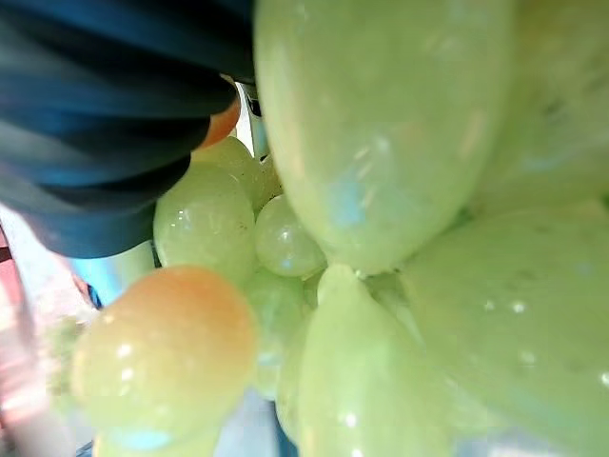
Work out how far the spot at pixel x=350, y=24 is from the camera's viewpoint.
0.063 m
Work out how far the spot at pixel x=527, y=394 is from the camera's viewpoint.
0.062 m
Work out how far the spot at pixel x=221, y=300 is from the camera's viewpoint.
0.059 m
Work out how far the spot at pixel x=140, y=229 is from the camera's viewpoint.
0.070 m
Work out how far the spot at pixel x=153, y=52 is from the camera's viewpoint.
0.064 m
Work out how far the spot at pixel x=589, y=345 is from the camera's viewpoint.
0.054 m
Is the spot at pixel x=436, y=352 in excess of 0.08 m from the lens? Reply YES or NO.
NO
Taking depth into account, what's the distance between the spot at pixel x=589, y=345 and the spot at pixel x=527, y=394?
0.016 m
